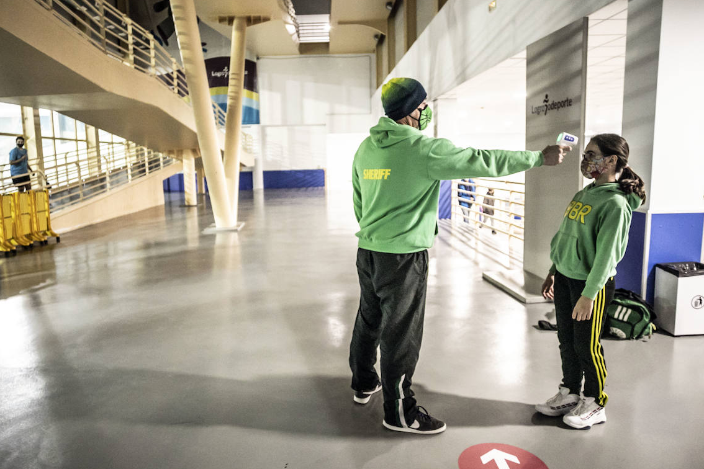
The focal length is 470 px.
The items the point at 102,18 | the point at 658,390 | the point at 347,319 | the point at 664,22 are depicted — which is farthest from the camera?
the point at 102,18

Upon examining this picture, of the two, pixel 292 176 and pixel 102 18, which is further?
pixel 292 176

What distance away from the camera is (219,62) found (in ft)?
71.2

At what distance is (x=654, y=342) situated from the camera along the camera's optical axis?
355cm

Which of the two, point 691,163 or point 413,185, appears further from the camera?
point 691,163

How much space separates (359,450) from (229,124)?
9064mm

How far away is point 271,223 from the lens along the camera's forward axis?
1092 cm

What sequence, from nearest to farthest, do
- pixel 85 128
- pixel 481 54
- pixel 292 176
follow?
pixel 481 54
pixel 85 128
pixel 292 176

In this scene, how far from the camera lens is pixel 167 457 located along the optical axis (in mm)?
2189

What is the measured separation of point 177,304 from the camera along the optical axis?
15.5ft

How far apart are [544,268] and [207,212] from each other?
10704 mm

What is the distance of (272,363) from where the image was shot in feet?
10.8

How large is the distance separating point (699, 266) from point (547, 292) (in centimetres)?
189

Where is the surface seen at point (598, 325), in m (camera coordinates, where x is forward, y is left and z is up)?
(2.34, -1.18, -0.44)

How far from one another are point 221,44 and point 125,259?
695 inches

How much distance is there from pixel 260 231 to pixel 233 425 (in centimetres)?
746

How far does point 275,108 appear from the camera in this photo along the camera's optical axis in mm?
22524

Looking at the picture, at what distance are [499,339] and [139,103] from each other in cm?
754

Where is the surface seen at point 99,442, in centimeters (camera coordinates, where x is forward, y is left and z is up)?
(232, 128, -105)

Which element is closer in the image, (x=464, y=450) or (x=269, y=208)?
(x=464, y=450)

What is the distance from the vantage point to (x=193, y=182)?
15976 millimetres

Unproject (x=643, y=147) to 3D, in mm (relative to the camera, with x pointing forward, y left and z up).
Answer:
(3596, -2156, 650)

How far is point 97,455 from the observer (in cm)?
221
